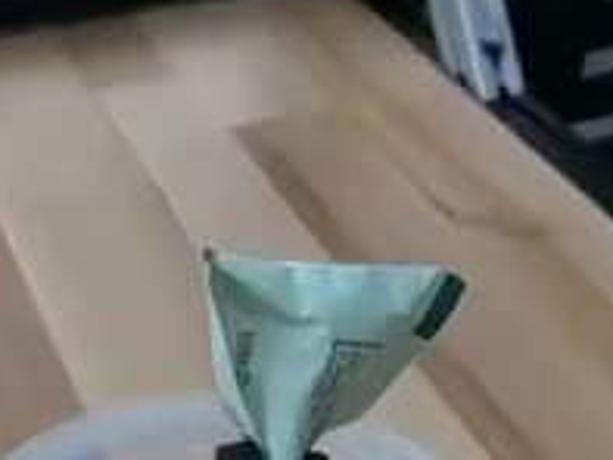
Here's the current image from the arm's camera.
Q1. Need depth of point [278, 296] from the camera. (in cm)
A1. Somewhere near 10.3 centimeters.

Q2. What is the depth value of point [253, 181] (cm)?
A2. Somewhere near 33.4 centimeters.

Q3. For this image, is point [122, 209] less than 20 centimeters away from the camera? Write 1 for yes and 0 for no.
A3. 0

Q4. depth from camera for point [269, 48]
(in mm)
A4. 406 millimeters or so.

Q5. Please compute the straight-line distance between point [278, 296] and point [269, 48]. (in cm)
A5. roughly 31.3 centimeters

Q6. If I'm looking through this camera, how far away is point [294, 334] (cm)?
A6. Roughly 10.0 centimeters from the viewpoint.

